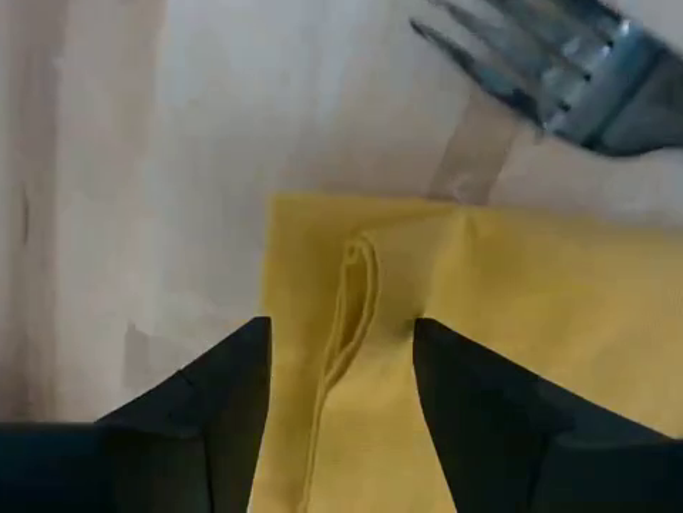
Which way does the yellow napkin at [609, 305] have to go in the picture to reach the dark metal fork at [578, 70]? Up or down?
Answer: up
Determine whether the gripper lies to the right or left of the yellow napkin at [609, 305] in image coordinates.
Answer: left
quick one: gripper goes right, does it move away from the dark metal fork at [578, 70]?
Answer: no
